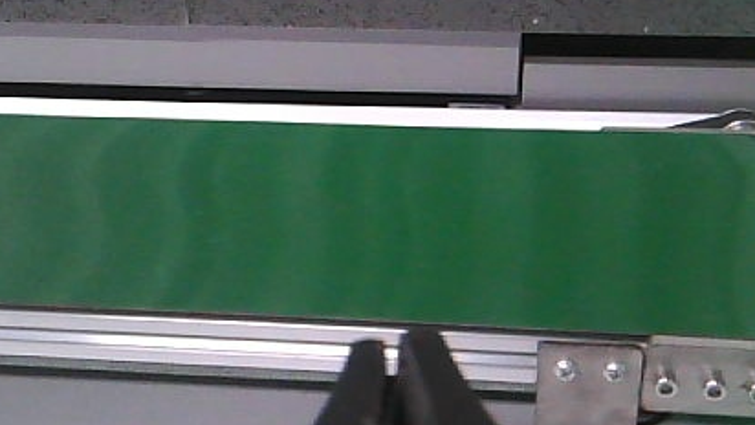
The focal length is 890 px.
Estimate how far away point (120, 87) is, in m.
0.630
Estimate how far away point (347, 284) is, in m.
0.315
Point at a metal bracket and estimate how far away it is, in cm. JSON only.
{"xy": [587, 381], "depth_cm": 28.9}
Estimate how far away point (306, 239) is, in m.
0.342
